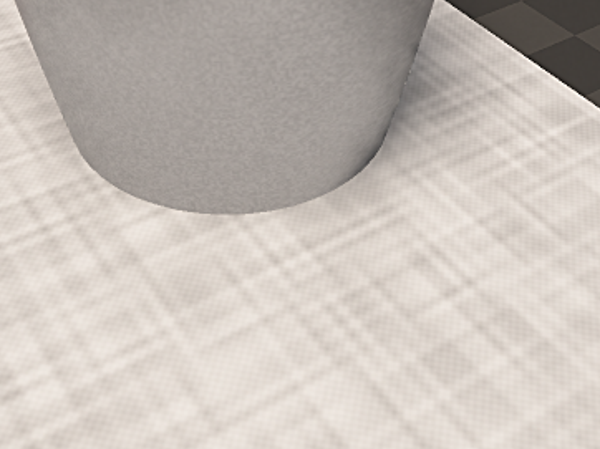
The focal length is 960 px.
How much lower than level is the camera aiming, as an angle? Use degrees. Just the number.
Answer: 45
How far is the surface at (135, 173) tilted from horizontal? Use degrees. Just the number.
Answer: 79
